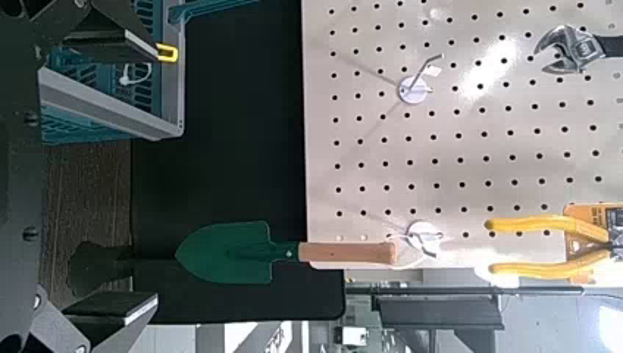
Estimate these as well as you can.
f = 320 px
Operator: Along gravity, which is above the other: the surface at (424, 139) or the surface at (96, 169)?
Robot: surface at (96, 169)
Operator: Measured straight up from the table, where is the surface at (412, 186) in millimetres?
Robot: 17
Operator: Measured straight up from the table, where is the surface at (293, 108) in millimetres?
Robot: 0
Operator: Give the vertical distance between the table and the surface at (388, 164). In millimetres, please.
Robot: 19
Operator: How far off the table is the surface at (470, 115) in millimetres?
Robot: 19
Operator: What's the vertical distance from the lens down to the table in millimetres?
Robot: 408
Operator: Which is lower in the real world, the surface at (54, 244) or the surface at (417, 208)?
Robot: surface at (417, 208)
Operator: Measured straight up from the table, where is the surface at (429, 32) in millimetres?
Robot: 18
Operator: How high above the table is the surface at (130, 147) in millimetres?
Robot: 0
